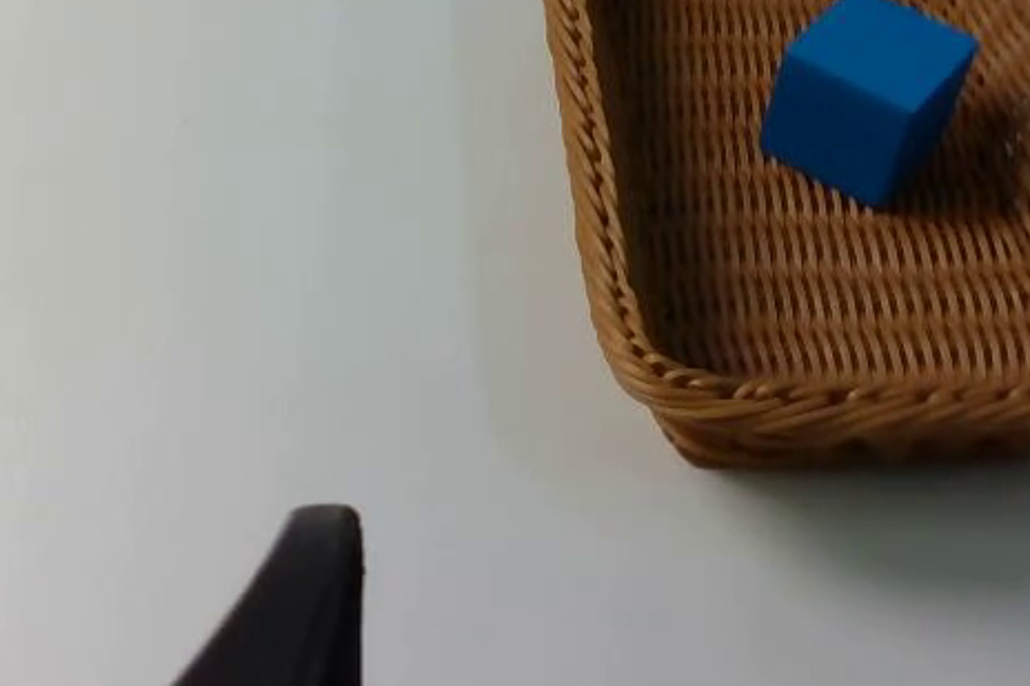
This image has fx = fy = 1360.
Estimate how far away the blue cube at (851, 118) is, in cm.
49.1
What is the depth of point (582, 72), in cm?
48.1
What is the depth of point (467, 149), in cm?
54.6
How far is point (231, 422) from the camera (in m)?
0.46
